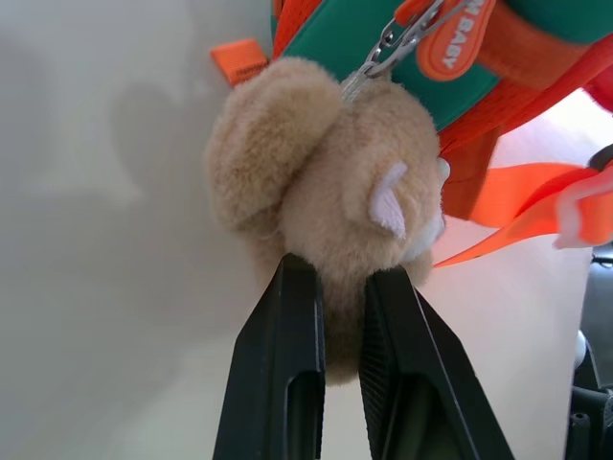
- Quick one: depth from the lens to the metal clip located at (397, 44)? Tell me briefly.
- 0.090 m, roughly.
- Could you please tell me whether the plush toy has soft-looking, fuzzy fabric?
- Yes, the plush toy is covered in soft-looking, fuzzy fabric.
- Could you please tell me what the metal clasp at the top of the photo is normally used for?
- Attaching one item to another.
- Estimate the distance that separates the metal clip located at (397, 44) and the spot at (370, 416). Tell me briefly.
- About 0.083 m apart.
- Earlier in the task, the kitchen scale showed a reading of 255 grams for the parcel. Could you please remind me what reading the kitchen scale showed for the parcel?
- 255 grams.
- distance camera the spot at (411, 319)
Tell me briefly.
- Approximately 0.068 m.
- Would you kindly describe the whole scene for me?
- A black two-fingered gripper is positioned around a tan plush animal on a pale, smooth surface. The plush is attached by a metal clasp near a green and orange fabric item with orange straps. Some dark objects are partly visible at the right edge.
